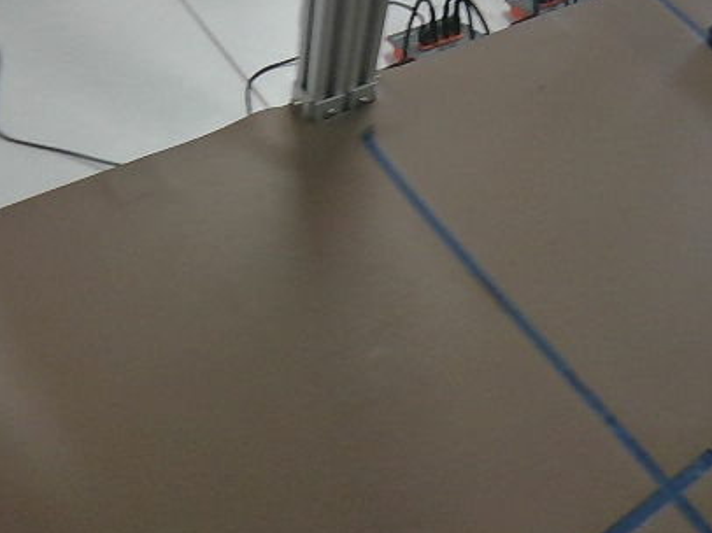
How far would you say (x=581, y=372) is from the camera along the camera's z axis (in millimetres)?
570

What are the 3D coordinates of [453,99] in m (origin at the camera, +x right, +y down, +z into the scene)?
(0.085, -0.147, 0.705)

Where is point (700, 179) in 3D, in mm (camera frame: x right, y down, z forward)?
(297, -75, 692)

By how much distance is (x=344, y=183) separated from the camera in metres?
0.635

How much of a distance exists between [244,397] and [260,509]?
0.072 meters

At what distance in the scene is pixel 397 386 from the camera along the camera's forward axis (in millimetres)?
546

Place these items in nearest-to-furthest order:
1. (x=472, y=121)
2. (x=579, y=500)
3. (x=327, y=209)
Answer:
(x=579, y=500) < (x=327, y=209) < (x=472, y=121)

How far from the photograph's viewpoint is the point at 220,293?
567 mm

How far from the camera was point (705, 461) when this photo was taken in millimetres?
545

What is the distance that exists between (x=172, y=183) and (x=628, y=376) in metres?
0.359

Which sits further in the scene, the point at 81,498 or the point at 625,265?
the point at 625,265

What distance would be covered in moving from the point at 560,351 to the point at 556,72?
29.5cm

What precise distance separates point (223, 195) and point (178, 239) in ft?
0.168

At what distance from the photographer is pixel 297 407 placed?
0.529 meters

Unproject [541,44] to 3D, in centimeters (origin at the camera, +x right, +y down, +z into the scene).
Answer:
(17.6, -21.2, 76.4)

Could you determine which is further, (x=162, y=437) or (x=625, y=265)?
(x=625, y=265)

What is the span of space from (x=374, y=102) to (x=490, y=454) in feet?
1.029

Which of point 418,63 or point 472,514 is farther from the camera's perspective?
point 418,63

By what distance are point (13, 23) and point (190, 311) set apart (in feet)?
1.514

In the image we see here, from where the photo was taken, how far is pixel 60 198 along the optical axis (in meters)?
0.592

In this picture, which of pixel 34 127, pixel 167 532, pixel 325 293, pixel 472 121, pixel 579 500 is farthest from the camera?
pixel 34 127

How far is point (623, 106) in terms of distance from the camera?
0.730m

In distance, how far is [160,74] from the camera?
0.822 metres
